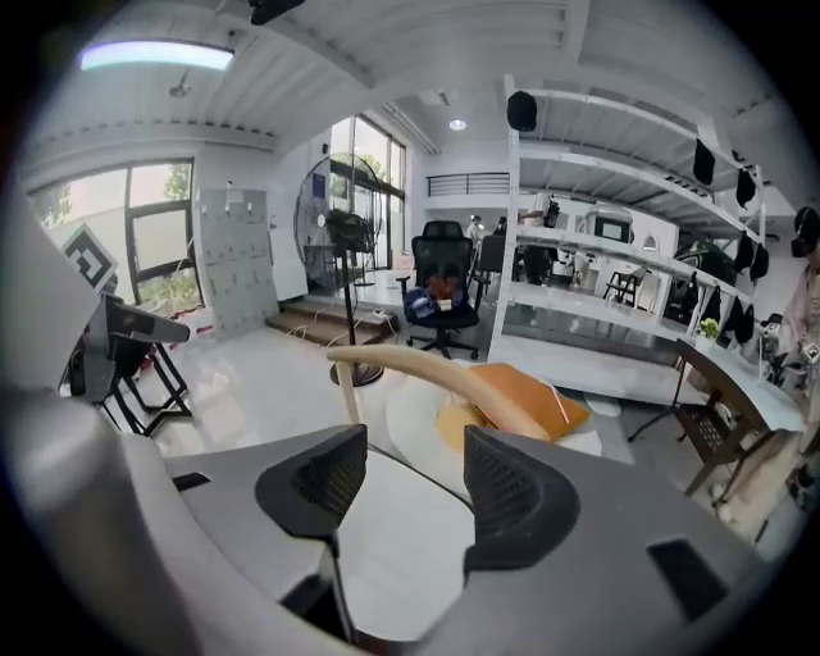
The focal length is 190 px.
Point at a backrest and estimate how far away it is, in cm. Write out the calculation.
Position in the image: (445, 256)
Edges: (416, 260), (469, 267)
Apparent size = sqrt((469 - 416)^2 + (267 - 260)^2) = 53 px
True size ≈ 49.1 cm
Depth = focal length * true size / apparent size = 190 * 49.1 / 53 = 176.0 cm
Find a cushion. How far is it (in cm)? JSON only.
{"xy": [528, 392], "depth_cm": 73.2}
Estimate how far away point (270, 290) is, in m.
2.644
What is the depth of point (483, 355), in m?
1.749
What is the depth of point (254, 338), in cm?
219.4
